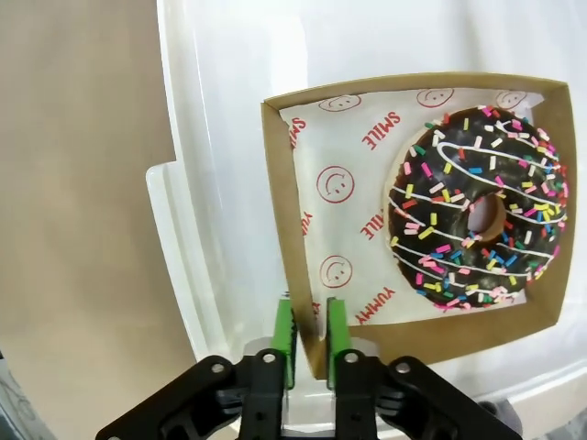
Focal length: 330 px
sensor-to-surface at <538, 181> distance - 0.112 m
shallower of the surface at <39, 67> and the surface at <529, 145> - the surface at <529, 145>
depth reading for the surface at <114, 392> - 0.217 m
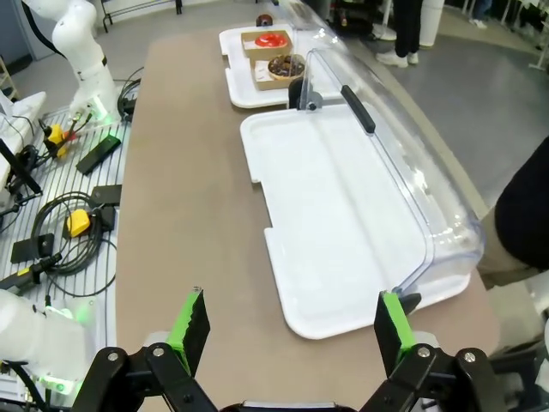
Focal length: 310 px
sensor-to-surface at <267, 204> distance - 0.534 m
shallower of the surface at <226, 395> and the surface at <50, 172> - the surface at <226, 395>
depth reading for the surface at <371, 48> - 2.604 m
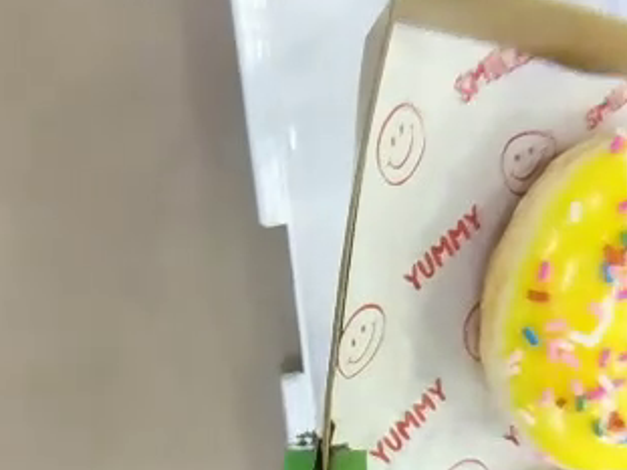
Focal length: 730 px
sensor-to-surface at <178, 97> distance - 0.418 m
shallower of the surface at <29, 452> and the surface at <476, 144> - the surface at <476, 144>
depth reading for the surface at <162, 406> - 0.478 m
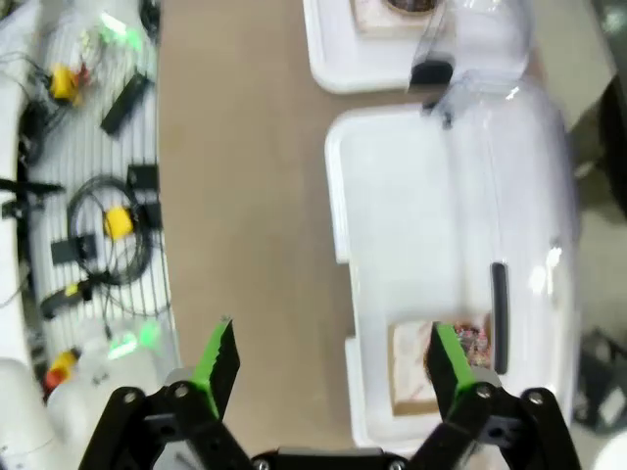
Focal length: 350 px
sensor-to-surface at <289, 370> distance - 0.478 m
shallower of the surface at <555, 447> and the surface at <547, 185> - the surface at <555, 447>
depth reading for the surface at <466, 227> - 0.434 m
